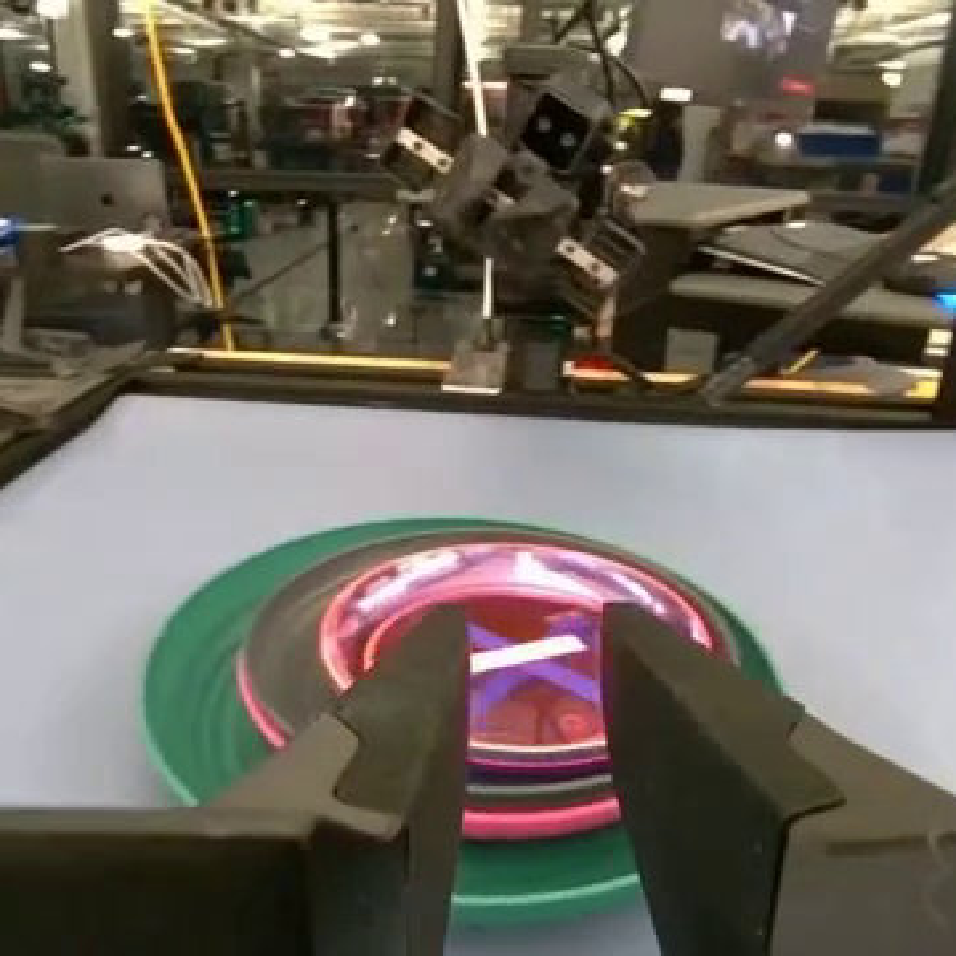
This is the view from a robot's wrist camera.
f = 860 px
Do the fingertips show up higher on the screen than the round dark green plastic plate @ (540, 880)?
yes
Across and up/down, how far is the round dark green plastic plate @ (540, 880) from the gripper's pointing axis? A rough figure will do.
right 15 mm, then down 134 mm
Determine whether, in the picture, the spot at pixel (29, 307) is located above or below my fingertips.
above
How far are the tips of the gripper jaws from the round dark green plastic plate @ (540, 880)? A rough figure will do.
roughly 166 mm
